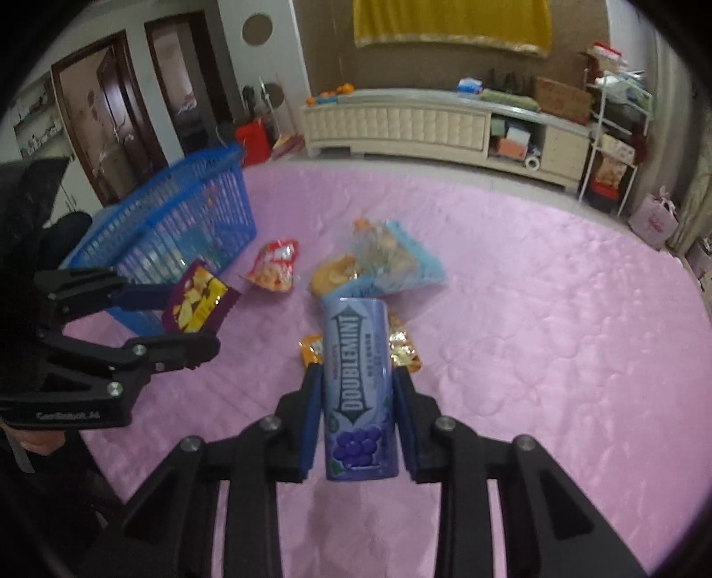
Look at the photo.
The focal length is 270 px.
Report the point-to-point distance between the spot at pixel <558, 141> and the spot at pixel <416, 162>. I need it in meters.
About 0.805 metres

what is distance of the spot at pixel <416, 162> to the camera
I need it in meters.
About 1.335 metres

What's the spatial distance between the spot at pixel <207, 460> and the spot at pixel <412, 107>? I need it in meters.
About 1.524 metres

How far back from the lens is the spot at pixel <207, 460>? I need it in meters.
About 0.065 metres

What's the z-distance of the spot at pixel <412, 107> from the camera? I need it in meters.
About 1.107 metres

